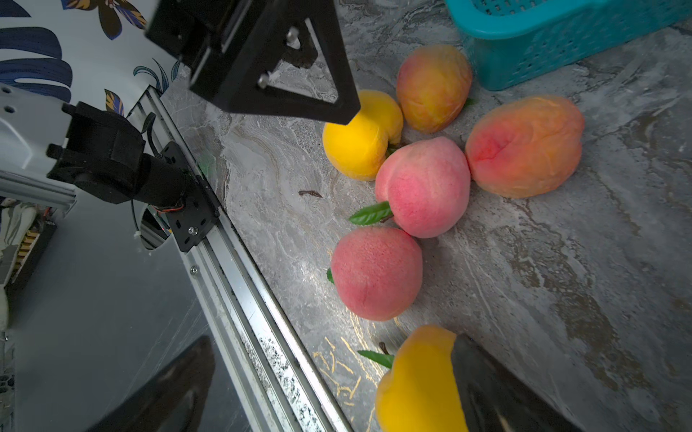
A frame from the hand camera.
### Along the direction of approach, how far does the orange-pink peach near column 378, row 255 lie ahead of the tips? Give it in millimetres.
84

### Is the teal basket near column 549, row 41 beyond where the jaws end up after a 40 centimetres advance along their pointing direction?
No

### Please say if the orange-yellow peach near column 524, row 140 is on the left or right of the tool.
right

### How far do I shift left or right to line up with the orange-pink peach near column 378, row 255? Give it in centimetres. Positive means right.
+3.1

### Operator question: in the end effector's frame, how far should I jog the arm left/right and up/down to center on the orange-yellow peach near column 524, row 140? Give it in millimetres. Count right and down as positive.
(+125, -56)

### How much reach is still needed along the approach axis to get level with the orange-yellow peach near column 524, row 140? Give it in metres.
0.102

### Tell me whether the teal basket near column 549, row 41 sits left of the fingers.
No

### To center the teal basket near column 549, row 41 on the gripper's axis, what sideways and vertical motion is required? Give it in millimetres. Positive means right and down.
(+155, -113)

